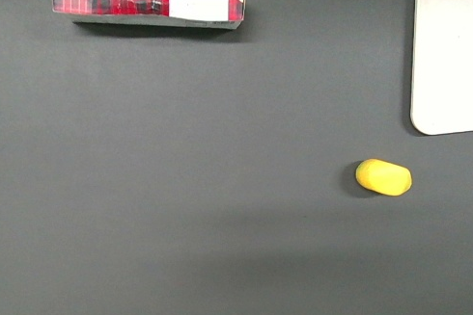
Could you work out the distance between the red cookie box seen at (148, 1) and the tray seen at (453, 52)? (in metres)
Approximately 0.441 metres.
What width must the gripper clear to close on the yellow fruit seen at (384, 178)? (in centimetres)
I'd put it at 4.5 centimetres.
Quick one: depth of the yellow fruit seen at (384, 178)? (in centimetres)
Somewhere near 53.0 centimetres.
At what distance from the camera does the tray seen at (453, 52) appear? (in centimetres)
Around 53.8 centimetres.
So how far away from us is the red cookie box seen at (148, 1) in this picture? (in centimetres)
Approximately 45.0 centimetres.
